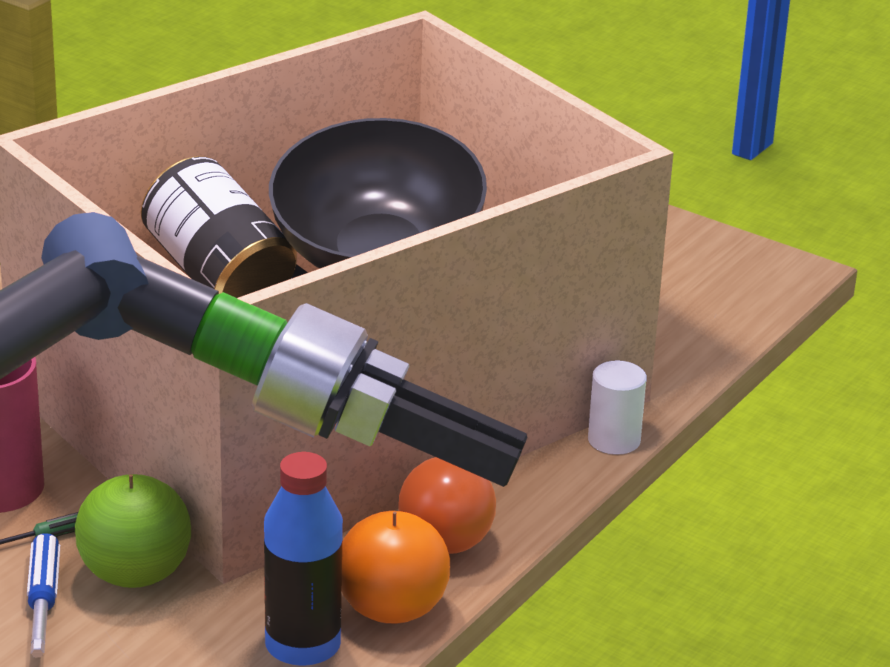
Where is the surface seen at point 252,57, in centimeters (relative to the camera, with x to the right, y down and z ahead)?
(-32.7, -47.0, 410.0)

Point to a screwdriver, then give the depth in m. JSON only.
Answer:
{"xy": [42, 586], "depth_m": 1.639}

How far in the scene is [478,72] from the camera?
1.92m

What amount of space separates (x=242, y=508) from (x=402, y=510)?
0.12 meters

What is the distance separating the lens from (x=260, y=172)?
1.92m

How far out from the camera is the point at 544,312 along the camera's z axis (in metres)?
1.76

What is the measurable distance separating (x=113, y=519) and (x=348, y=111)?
46.9 centimetres

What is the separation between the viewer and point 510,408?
178.9cm

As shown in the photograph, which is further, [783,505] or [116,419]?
[783,505]

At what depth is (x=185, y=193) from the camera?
5.890ft

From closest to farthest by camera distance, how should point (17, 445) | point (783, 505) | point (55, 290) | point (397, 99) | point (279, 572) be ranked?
point (55, 290) → point (279, 572) → point (17, 445) → point (397, 99) → point (783, 505)

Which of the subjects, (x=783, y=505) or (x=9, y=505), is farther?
(x=783, y=505)

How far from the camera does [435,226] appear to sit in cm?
183.4

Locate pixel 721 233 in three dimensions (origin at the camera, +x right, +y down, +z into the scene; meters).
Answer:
(0.243, -0.089, 2.122)

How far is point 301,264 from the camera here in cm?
199.7

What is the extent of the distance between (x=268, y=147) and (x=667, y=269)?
375 millimetres

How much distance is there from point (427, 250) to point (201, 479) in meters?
0.22

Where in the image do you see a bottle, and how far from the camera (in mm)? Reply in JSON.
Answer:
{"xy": [302, 565], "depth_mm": 1562}

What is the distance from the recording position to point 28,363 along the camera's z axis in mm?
1729
